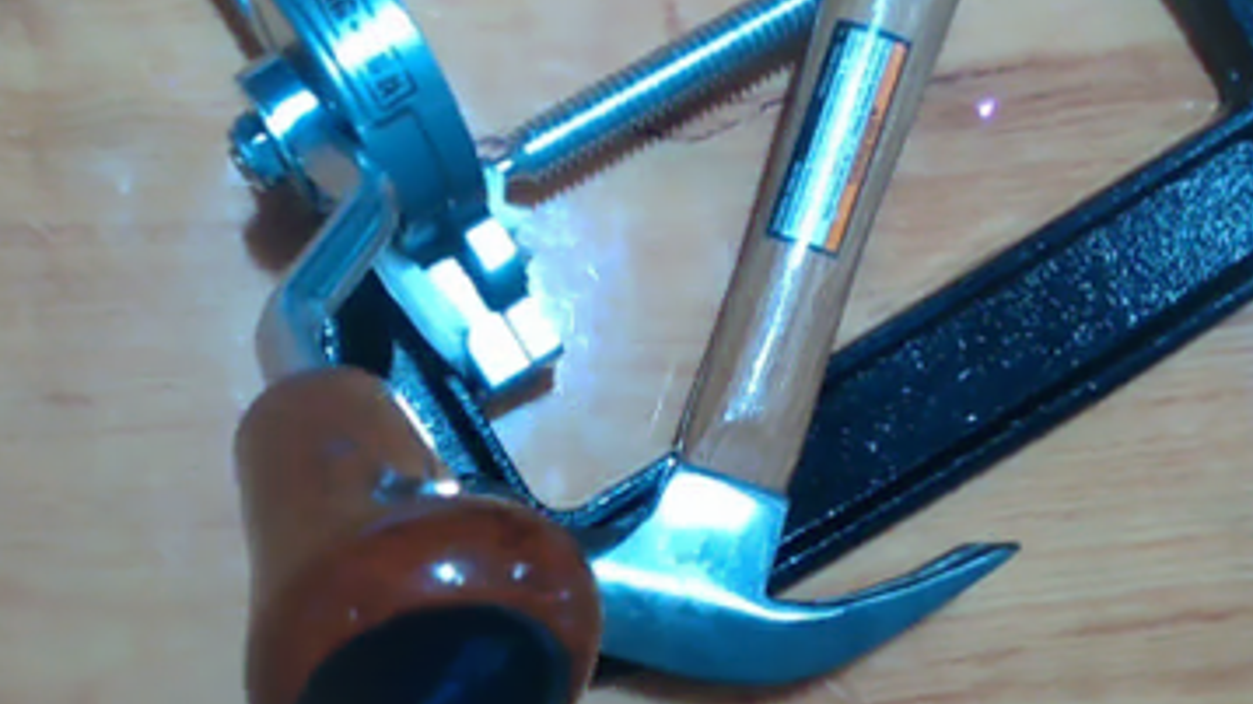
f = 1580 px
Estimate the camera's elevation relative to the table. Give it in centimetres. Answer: 41.8
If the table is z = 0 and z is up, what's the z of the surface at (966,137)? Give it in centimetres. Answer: 0.0
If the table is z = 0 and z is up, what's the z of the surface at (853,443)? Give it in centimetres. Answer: 1.8
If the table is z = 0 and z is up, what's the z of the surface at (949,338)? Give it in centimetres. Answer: 1.5
